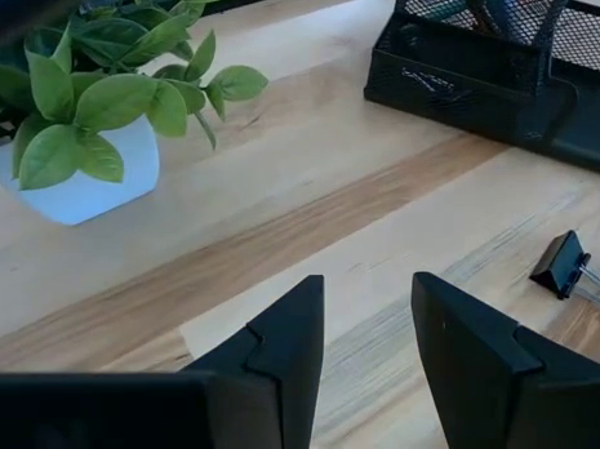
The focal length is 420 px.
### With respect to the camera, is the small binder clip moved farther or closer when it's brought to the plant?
closer

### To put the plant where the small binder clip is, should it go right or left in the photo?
right

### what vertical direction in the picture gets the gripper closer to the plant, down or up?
up

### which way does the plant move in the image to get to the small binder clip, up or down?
down

